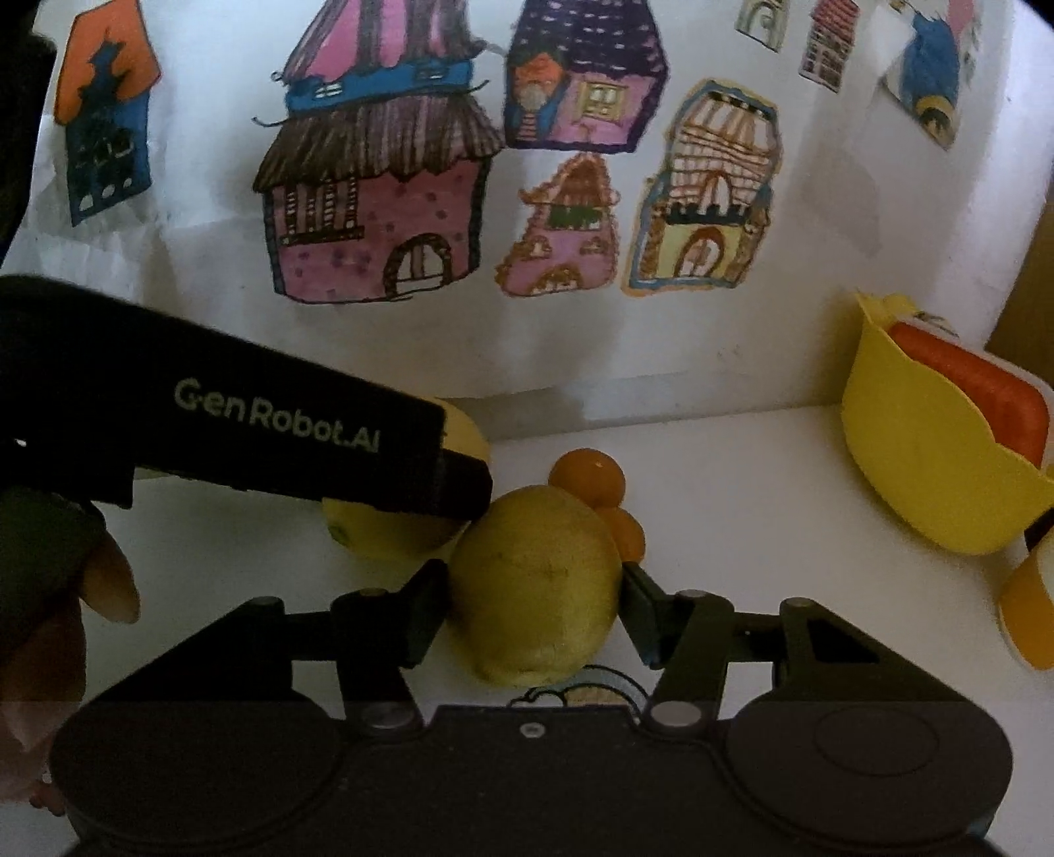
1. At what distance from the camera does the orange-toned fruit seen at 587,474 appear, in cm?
20.0 centimeters.
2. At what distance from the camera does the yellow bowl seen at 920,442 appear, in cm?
20.5 centimeters.
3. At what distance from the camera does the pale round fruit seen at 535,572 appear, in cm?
11.6 centimeters.
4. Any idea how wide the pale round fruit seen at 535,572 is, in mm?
43 millimeters.
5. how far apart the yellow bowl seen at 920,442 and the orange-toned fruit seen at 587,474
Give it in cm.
18.8 centimeters.
